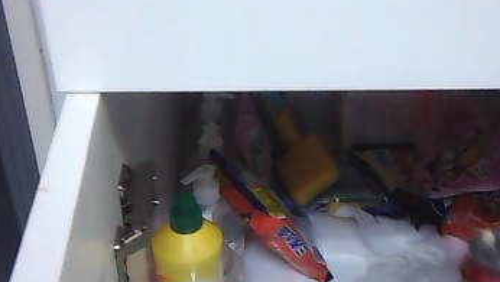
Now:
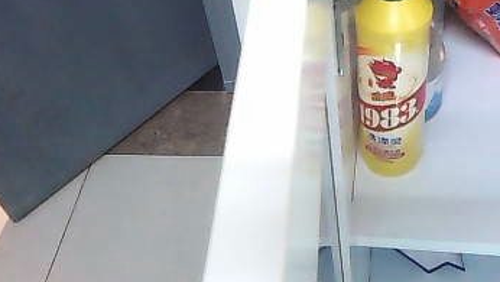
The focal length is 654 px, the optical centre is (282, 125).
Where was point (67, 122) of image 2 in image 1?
out of view
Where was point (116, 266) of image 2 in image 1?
out of view
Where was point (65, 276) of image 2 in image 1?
out of view
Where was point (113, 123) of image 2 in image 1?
out of view
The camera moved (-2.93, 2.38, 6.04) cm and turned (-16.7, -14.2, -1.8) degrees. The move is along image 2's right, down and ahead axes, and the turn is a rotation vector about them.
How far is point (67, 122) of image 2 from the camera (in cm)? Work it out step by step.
Match in image 1: out of view, so can't triangulate
Depth ≈ 137.4 cm
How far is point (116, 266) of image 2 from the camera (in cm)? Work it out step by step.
Match in image 1: out of view, so can't triangulate
Depth ≈ 128.7 cm
